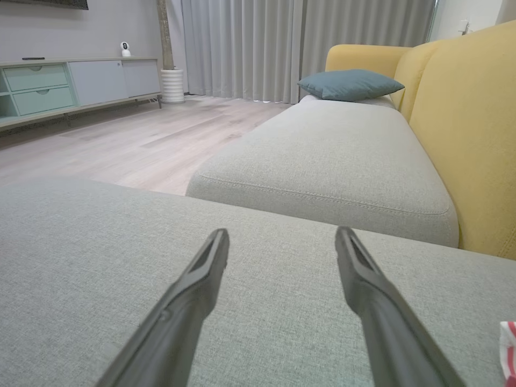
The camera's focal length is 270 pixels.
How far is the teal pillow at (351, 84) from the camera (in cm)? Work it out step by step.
Actual size ≈ 51.8 cm
Edge pixels: (304, 89), (396, 81)
Size in the image = √((396 - 304)² + (89 - 81)²) = 92 px
Depth = focal length · actual size / size in the image = 270 · 51.8 / 92 = 152.0 cm
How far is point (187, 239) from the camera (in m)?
0.29
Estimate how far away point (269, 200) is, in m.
0.51
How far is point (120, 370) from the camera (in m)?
0.06
